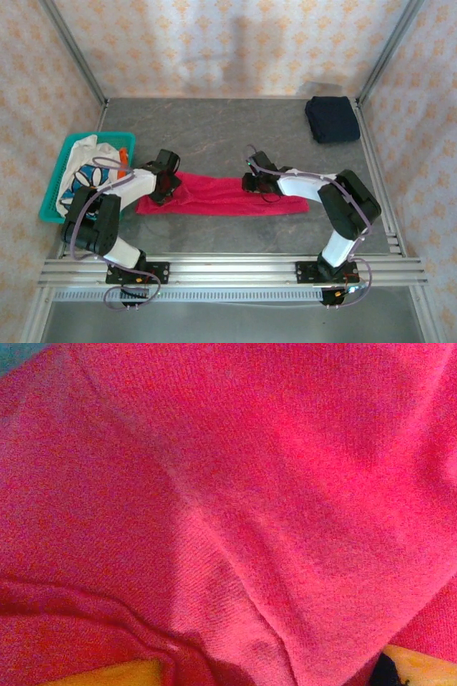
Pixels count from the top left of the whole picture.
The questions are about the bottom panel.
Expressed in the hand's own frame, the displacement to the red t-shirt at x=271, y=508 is 0 centimeters to the right, 5 centimeters up and 0 centimeters forward.
